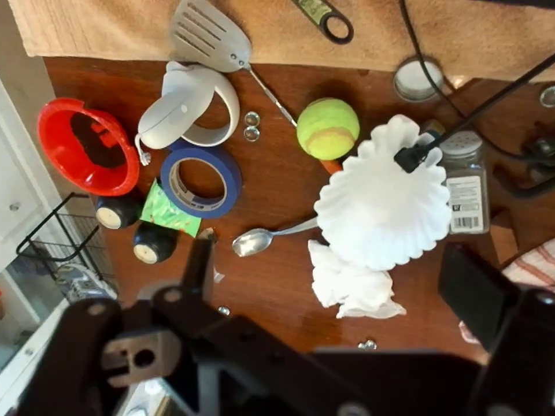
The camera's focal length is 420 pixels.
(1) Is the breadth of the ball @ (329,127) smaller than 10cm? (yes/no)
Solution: yes
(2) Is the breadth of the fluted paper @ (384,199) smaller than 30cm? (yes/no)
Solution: yes
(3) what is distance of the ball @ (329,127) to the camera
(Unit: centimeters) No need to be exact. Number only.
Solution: 42
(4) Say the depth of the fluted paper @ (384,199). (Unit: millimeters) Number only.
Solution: 466
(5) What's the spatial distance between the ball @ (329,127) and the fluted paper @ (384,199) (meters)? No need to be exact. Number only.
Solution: 0.11
